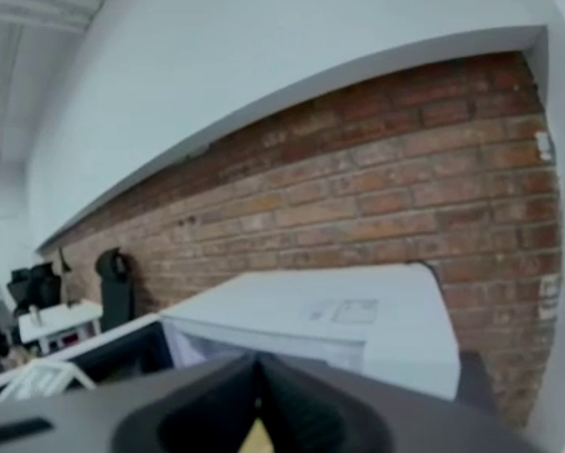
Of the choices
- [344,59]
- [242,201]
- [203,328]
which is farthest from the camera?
[242,201]

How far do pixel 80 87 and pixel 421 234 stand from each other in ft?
6.262

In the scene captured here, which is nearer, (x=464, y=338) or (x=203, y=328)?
(x=203, y=328)

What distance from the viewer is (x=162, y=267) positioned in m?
0.953

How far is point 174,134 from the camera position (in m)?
0.629

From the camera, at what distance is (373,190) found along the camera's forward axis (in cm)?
54.0

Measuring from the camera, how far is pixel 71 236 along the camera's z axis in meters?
1.659

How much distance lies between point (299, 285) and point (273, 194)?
0.319 meters

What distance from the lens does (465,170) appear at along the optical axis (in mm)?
442

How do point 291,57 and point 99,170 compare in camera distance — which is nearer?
point 291,57

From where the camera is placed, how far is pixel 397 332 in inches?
7.99

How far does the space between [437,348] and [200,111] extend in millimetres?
679

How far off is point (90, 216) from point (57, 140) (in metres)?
0.757

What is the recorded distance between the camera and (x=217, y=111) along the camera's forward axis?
548 mm

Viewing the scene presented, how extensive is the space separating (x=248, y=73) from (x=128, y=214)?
3.148ft

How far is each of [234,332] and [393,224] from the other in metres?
0.428

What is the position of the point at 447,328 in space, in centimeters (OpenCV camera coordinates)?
(15.9, 9.4, 18.7)

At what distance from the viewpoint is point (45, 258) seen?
2389mm

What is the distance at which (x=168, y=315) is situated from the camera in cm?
35.6

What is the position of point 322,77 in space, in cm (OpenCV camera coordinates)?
(8.8, -31.1, 44.7)

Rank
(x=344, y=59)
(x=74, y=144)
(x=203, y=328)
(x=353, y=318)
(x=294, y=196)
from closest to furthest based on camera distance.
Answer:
1. (x=353, y=318)
2. (x=203, y=328)
3. (x=344, y=59)
4. (x=294, y=196)
5. (x=74, y=144)

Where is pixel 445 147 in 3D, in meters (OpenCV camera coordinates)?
(0.362, -0.177, 0.456)

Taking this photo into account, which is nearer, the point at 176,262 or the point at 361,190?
the point at 361,190
